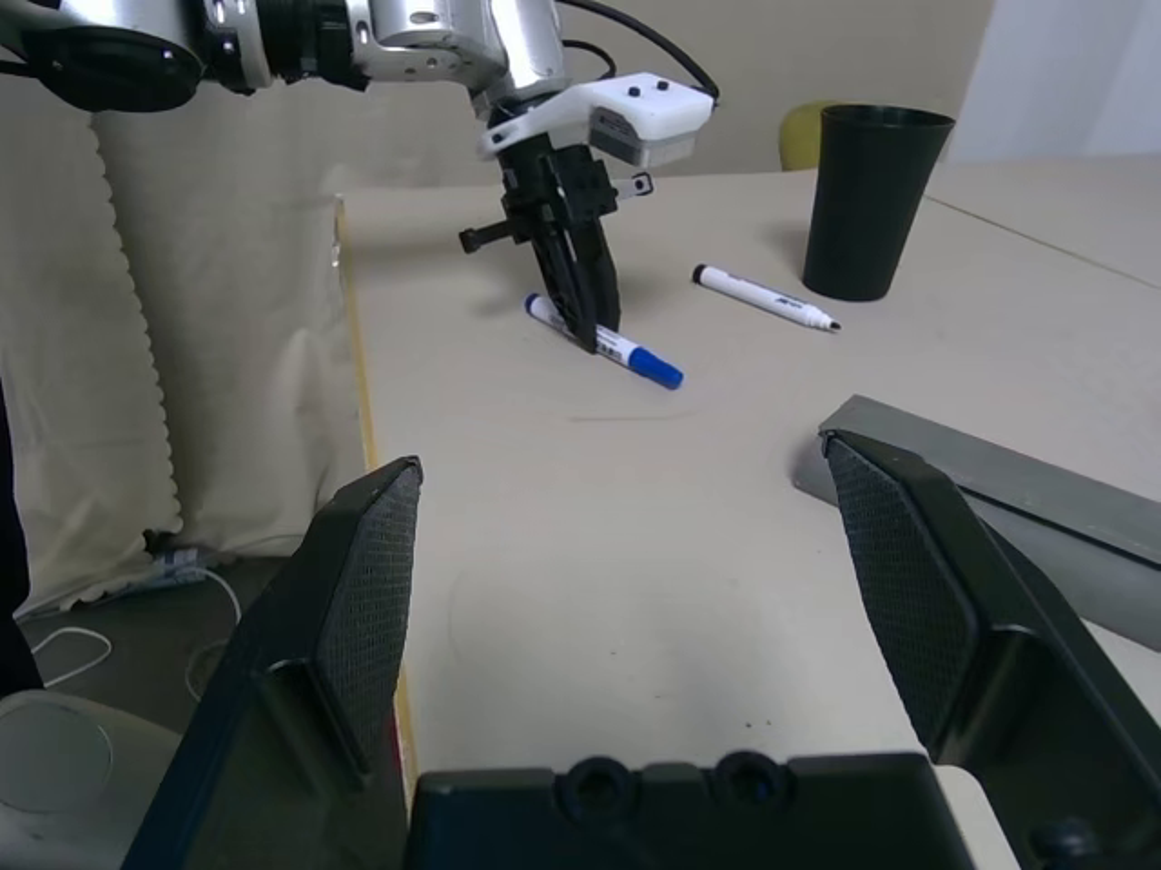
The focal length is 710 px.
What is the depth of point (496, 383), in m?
0.377
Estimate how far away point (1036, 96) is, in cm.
132.8
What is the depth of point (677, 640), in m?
0.243
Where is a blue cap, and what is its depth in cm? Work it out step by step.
Position in the image: (643, 361)
Endpoints: (629, 355), (681, 381)
Apparent size = √((681 - 629)² + (381 - 355)²) = 58 px
True size ≈ 3.2 cm
Depth = focal length · true size / apparent size = 710 · 3.2 / 58 = 39.2 cm
